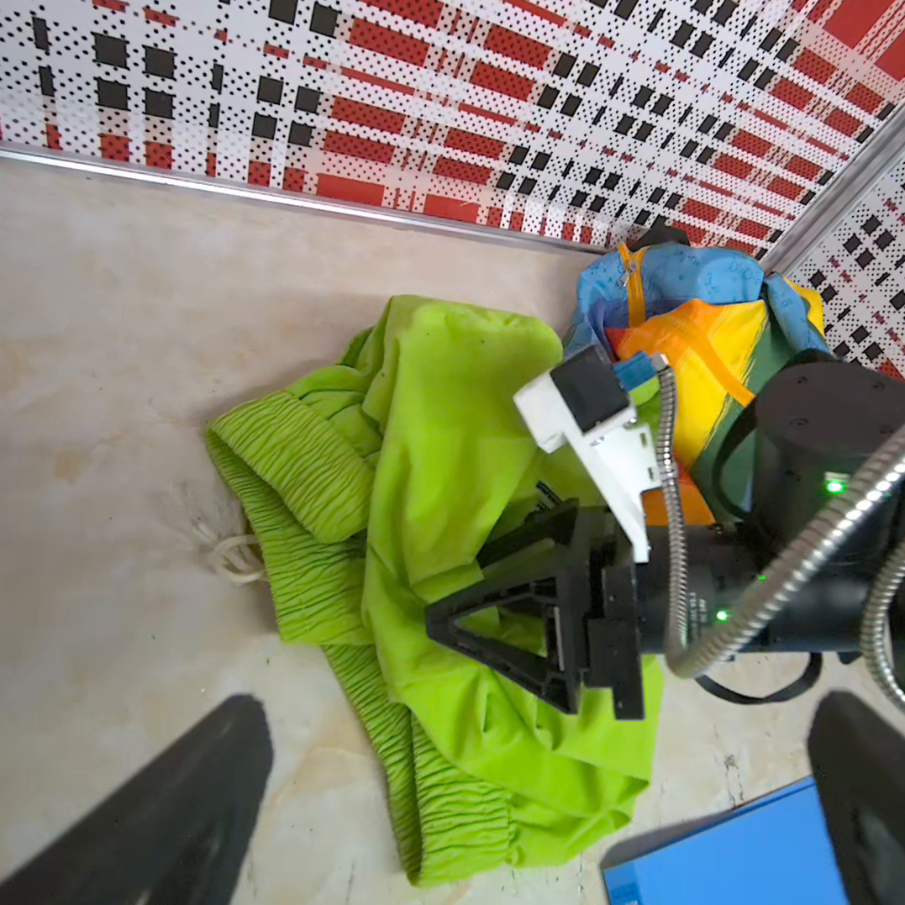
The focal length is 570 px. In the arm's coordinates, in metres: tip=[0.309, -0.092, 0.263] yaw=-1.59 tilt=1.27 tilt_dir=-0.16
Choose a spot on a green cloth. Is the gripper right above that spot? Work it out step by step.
Green cloth: pixel (379, 464)
Spot straight below the gripper: (297, 900)
Gap right in the image ~ -0.017 m (measured in the arm's xy plane; from this camera angle, the point appears right of the landing spot)
Gap up in the image ~ 0.160 m
Image right, in the arm's axes = (cos(yaw), sin(yaw)) = (cos(-1.59), sin(-1.59)) = (-0.019, -1.000)
Image up, in the arm's axes = (-sin(yaw), cos(yaw)) = (1.000, -0.019)
Move = gap right * image right + gap up * image up = -0.017 * (-0.019, -1.000) + 0.160 * (1.000, -0.019) = (0.160, 0.014) m
Goal = tip + move = (0.309, -0.092) + (0.160, 0.014) = (0.469, -0.078) m
Length of the move = sqrt(0.160**2 + 0.014**2) = 0.161 m
Lined up (within 0.02 m)? 0.161 >= 0.02, so no
